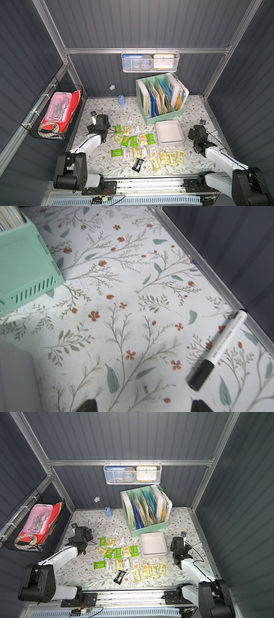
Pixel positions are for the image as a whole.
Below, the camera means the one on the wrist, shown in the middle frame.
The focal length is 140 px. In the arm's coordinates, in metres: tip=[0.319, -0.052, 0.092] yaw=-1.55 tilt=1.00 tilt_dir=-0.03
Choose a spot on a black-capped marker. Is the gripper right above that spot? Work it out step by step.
Black-capped marker: at (217, 352)
Where the gripper would land: (141, 410)
Error right in the image ≈ 0.101 m
Error up in the image ≈ 0.064 m
Image right, in the arm's axes = (cos(yaw), sin(yaw)) = (cos(-1.55), sin(-1.55)) = (0.021, -1.000)
Image up, in the arm's axes = (-sin(yaw), cos(yaw)) = (1.000, 0.021)
Move = error right * image right + error up * image up = 0.101 * (0.021, -1.000) + 0.064 * (1.000, 0.021) = (0.066, -0.100) m
New position = tip + move = (0.319, -0.052) + (0.066, -0.100) = (0.385, -0.152) m
Distance to move = sqrt(0.066^2 + (-0.100)^2) = 0.120 m
Lined up (within 0.02 m)? 0.120 >= 0.02, so no
